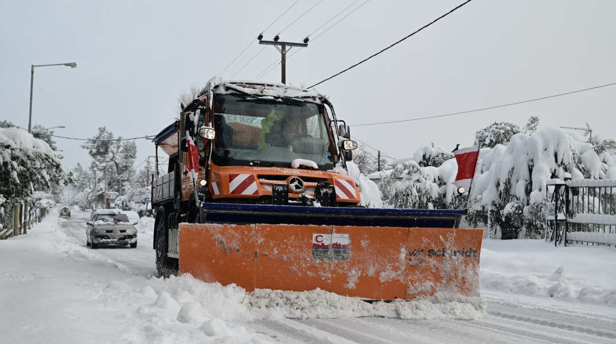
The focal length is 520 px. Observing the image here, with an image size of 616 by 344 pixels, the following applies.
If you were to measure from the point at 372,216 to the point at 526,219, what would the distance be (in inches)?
537

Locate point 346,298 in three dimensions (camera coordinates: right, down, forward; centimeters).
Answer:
(45, 146, 605)

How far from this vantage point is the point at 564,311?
6.87m

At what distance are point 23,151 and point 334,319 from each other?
1111 centimetres

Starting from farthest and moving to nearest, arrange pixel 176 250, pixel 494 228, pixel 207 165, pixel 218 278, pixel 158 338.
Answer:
pixel 494 228
pixel 176 250
pixel 207 165
pixel 218 278
pixel 158 338

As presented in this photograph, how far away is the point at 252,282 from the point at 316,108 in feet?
10.6

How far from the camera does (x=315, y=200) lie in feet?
22.7

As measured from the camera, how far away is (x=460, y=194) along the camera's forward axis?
7219 mm

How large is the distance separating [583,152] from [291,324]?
55.3 ft

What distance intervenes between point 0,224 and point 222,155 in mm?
16585

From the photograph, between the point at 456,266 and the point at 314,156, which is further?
the point at 314,156

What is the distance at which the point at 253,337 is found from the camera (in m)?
4.36

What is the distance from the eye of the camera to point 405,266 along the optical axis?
20.6 feet

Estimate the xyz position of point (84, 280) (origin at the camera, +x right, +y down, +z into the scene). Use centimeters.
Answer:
(-306, 148, 718)

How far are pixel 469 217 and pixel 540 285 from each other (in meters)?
12.8

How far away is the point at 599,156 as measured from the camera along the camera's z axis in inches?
764

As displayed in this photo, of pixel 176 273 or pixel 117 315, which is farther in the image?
pixel 176 273

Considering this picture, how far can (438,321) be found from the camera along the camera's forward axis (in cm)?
583

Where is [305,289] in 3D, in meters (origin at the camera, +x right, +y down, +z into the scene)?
(-0.02, 1.36, 6.07)

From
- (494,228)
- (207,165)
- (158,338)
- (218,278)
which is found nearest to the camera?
(158,338)

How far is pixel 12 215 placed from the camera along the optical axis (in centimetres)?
2348

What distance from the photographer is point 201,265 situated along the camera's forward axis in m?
5.93

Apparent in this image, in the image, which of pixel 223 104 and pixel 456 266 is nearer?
pixel 456 266
